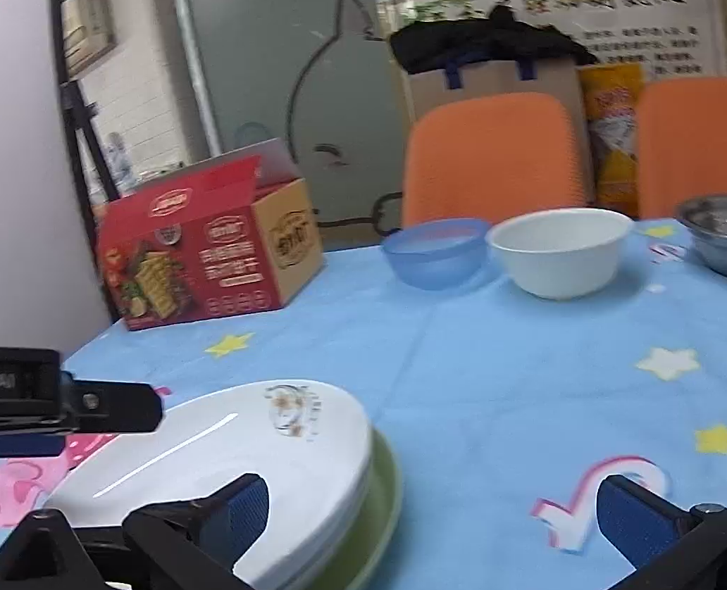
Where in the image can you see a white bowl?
(559, 252)

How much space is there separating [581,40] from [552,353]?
120.0 cm

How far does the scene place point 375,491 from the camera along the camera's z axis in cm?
20.7

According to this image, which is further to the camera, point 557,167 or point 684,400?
point 557,167

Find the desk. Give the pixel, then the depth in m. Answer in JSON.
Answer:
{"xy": [472, 369], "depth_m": 0.314}

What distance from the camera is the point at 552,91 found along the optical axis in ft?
3.617

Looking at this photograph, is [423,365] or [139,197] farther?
[139,197]

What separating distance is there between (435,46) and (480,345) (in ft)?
3.414

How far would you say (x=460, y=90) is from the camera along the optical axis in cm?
117.4

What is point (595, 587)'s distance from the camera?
0.489ft

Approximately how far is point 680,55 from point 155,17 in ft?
5.630

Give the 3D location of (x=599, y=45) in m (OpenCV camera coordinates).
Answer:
(0.581, -0.669, 1.158)

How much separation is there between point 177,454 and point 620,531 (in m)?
0.238

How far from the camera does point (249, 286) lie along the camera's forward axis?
20.03 inches

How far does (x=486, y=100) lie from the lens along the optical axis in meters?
0.937

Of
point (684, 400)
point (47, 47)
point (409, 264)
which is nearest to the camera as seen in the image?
point (684, 400)

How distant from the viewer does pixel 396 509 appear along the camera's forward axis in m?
0.193

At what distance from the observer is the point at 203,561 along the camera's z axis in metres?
0.069

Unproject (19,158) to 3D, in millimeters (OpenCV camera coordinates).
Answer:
(-523, -215, 650)

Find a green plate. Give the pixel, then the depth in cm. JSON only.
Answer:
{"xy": [377, 523], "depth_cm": 19.0}

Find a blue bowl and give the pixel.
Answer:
(434, 252)
